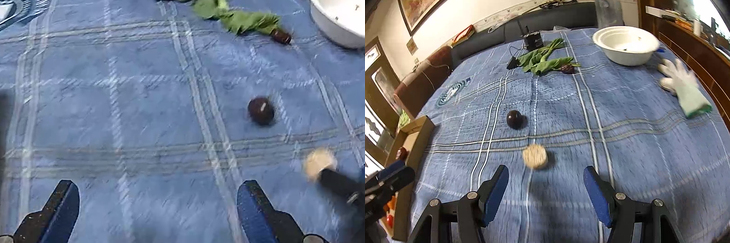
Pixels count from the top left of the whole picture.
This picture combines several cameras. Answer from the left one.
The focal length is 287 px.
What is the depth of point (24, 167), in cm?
18.8
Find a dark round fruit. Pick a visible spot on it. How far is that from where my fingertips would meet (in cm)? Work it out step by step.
Where the fingertips would meet: pixel (158, 184), depth ≈ 13.1 cm
Dark round fruit: pixel (261, 111), depth ≈ 23.5 cm
Ahead = object depth - fingertip depth = 23.5 - 13.1 = 10.4 cm
Right of the fingertips ≈ 8.8 cm
Down from the fingertips ≈ -3.3 cm
Total distance = √(ahead² + right² + down²) = √(10.4² + 8.8² + (-3.3)²) = 14.0 cm
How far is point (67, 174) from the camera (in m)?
0.191
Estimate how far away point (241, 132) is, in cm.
23.6
